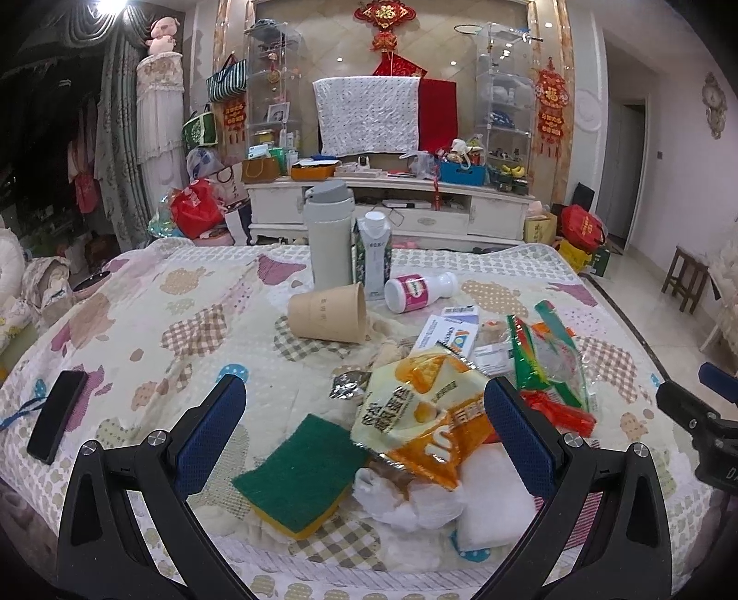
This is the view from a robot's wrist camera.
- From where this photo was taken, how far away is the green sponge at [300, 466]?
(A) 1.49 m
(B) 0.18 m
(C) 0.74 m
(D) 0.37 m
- B
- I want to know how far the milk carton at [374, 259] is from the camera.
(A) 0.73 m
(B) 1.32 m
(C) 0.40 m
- C
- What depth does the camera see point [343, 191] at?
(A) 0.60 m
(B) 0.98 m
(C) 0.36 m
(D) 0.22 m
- C
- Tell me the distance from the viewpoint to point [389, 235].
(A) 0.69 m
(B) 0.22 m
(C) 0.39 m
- C
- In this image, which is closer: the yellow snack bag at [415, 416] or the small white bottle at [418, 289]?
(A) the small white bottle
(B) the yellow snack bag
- B
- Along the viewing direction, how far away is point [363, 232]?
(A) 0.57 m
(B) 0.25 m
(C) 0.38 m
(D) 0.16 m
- C
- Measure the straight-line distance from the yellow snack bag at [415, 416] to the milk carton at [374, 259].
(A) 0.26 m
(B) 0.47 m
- A
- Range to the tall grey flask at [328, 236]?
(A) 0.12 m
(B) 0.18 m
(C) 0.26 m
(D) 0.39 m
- D
